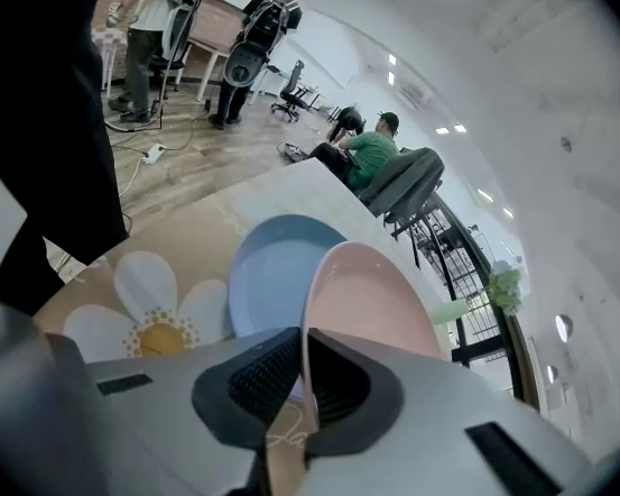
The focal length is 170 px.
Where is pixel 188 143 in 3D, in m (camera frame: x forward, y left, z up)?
(1.155, 1.072, 0.934)

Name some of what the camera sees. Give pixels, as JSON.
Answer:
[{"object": "daisy-print mat", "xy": [145, 319]}]

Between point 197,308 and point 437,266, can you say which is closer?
point 197,308

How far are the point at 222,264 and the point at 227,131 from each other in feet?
6.920

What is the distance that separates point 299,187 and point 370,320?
0.302 meters

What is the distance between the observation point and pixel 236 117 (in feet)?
5.769

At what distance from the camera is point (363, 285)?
0.174 meters

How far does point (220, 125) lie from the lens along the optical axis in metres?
1.540

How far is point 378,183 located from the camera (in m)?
1.187

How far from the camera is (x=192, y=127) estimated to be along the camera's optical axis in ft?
4.177

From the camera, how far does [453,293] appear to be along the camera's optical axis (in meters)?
0.739

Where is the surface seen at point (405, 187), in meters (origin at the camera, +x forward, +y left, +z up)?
(1.104, -0.697, 0.436)

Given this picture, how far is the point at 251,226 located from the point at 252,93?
353.8cm

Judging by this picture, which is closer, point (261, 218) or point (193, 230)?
point (193, 230)

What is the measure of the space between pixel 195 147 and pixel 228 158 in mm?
313

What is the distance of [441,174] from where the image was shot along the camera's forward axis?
103.2 centimetres

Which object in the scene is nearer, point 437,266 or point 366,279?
point 366,279

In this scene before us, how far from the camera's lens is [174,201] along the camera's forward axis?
0.864 metres
